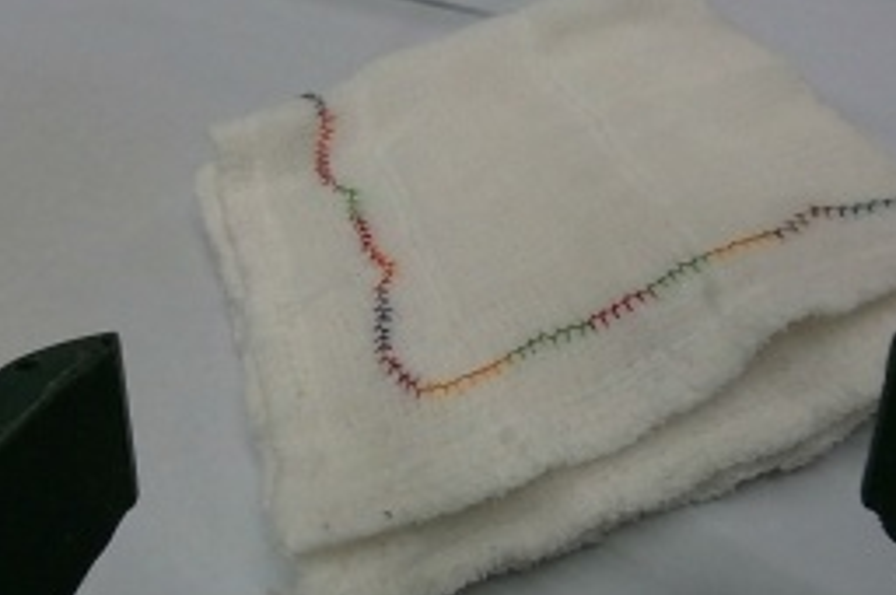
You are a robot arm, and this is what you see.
Query: What does the cloth near (596, 288) measure across?
Result: The estimated width of the cloth near (596, 288) is 14.2 centimetres.
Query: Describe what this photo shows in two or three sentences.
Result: A folded cream-white cloth with a line of multicoloured stitching lies on a pale, plain surface. The stitching changes between red, green, orange and dark blue and turns a corner near the cloth's edge. Two dark gripper fingers show at the left and right edges of the photo.
Query: Find the distance between the cloth near (596, 288) and the camera.
Result: The depth of the cloth near (596, 288) is 15.2 centimetres.
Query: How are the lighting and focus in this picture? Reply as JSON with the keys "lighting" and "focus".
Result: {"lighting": "dim and soft", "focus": "slightly soft"}
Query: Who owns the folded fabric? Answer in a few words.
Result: Can't tell from the photo.
